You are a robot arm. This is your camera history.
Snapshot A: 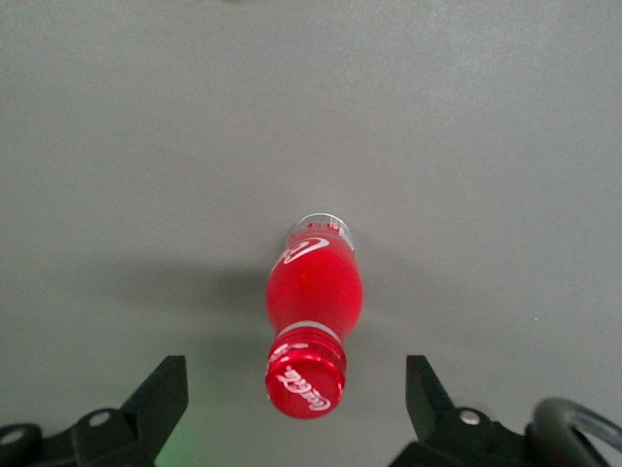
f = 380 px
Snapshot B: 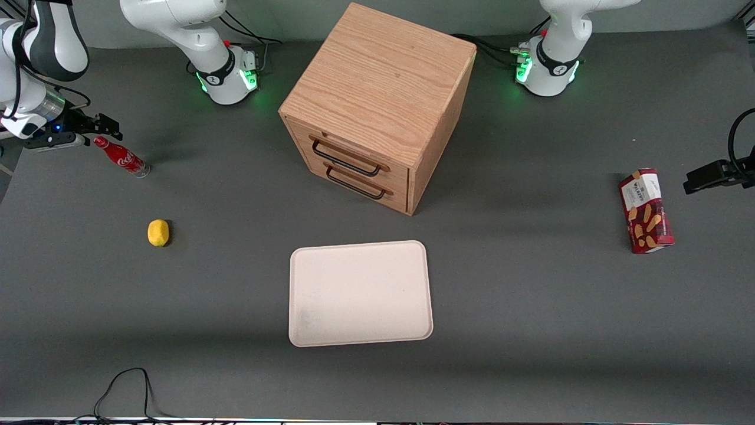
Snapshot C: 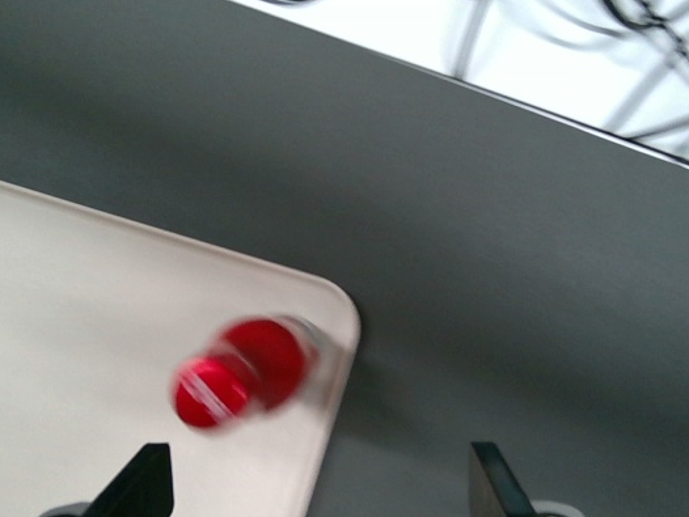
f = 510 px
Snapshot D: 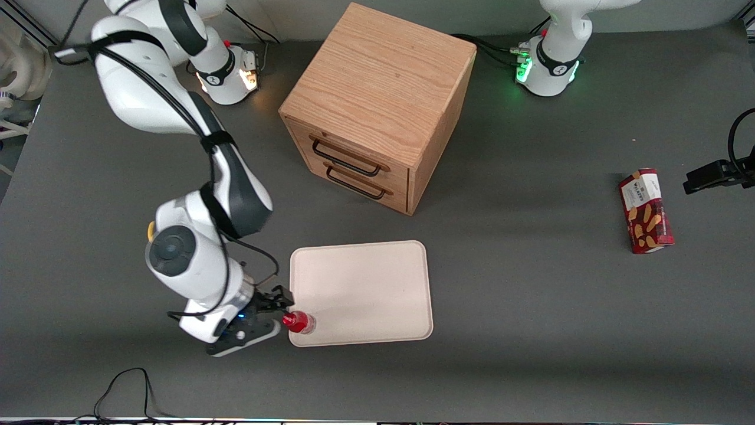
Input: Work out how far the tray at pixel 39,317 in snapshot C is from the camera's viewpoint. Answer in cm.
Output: Depth: 36.2 cm.
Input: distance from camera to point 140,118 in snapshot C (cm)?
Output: I'd say 37.6 cm.
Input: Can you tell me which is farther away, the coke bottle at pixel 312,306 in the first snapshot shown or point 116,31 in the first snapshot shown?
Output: Farther: point 116,31 in the first snapshot shown
